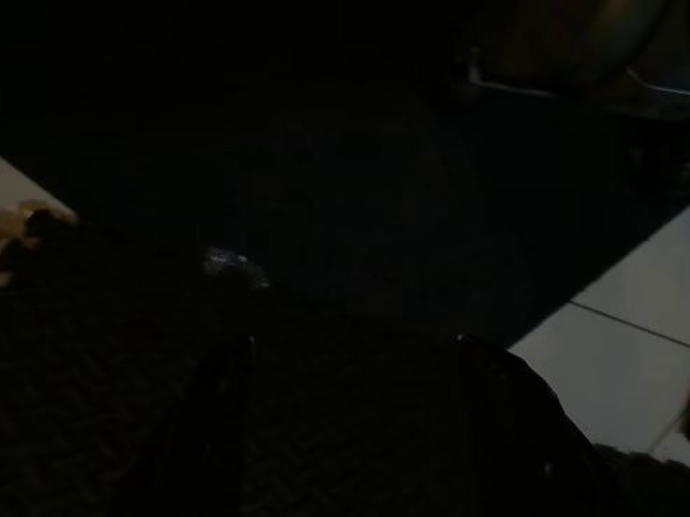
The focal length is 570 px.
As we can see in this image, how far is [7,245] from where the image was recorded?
1.525 ft

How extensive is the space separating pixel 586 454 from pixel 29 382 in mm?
379

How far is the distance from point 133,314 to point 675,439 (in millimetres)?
646

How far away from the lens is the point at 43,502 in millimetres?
318

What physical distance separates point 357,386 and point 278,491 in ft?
0.410

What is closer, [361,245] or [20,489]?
[20,489]

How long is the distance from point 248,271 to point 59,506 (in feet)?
0.915

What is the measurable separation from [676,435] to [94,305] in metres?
0.675

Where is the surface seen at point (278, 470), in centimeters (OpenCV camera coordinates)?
(-4.6, 14.6, 38.1)

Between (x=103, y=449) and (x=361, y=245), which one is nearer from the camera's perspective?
(x=103, y=449)

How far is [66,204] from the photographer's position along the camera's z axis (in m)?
0.508

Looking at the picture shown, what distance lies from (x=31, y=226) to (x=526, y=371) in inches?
19.77

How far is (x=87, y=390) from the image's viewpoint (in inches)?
14.60

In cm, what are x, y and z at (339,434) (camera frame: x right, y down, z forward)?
(-0.4, 13.2, 42.1)

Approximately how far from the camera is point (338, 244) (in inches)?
22.18

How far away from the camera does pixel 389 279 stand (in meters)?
0.577

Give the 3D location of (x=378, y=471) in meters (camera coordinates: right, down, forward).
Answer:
(0.025, 0.156, 0.408)

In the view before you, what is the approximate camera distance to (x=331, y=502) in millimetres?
378

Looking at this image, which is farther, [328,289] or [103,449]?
[328,289]

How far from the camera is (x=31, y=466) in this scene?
12.92 inches

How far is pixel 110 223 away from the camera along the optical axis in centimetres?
51.8
